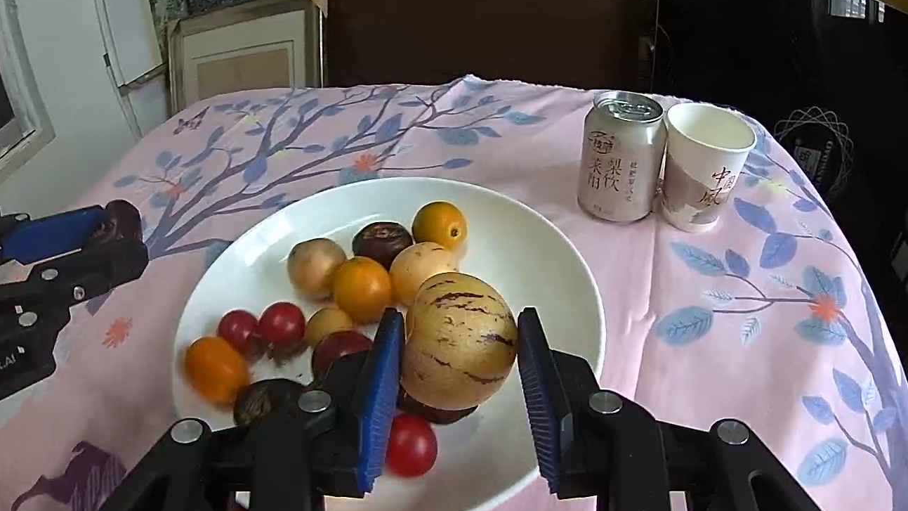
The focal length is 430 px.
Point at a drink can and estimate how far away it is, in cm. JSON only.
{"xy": [624, 126], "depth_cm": 28.4}
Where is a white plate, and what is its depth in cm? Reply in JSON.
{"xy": [515, 251], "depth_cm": 29.0}
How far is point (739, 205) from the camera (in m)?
0.32
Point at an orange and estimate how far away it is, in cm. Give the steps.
Pixel: (362, 285)
Edges: (345, 312), (379, 263)
Size in the image = √((379 − 345)² + (312 − 263)²) = 60 px
Real size ≈ 3.5 cm
Distance = focal length × real size ÷ size in the image = 430 × 3.5 ÷ 60 = 25.1 cm
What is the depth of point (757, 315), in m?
0.23
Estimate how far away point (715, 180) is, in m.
0.27
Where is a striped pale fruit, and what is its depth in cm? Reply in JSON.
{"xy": [460, 348], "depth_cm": 10.4}
